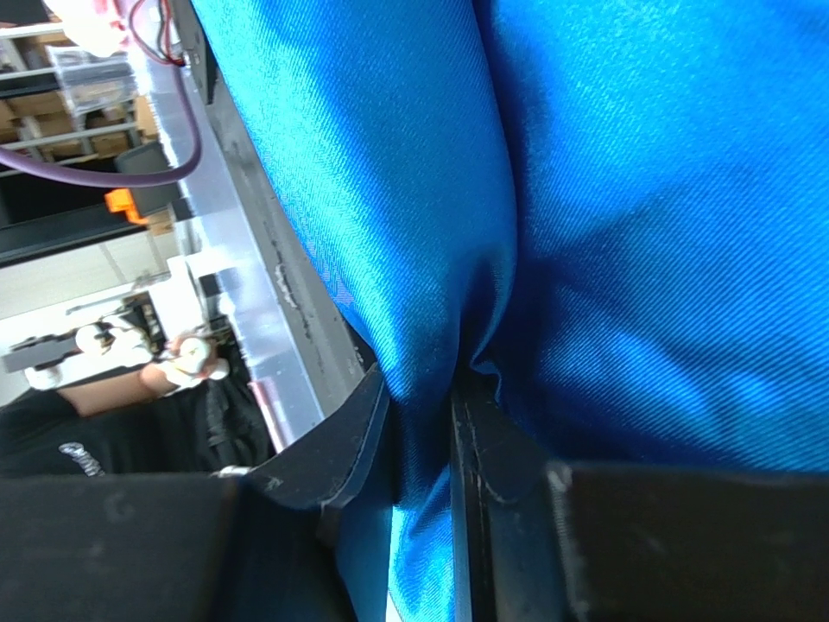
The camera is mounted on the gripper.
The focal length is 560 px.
Query: fingers to the cloth at (631, 197) how far
In m, please. Digits only.
Result: 0.081
